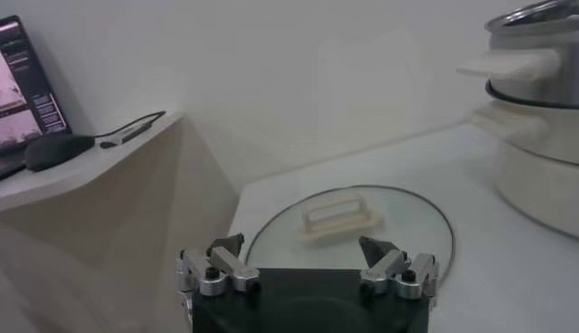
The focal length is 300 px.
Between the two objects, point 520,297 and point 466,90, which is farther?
point 466,90

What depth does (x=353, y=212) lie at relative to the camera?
0.39 m

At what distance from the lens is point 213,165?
0.68m

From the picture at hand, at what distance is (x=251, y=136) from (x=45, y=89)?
415mm

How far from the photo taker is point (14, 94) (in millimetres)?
584

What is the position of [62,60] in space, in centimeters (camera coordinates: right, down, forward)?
(-46.5, -21.9, 60.0)

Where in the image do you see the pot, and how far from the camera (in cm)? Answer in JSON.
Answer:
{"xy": [535, 109], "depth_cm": 28.0}

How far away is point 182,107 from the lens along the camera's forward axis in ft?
2.08

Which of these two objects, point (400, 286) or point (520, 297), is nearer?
point (400, 286)

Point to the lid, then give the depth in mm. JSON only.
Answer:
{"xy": [349, 226], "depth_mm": 381}

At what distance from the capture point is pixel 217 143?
2.179 feet

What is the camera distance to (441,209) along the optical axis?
0.42 metres

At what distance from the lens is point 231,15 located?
0.57 m

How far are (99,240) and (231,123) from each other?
0.47 metres

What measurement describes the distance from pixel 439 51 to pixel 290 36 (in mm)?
295

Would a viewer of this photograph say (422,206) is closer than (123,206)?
Yes

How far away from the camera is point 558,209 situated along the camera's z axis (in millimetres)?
304

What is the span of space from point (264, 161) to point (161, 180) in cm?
24.9

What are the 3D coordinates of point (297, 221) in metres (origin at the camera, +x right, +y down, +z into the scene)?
(0.010, 0.087, 0.488)
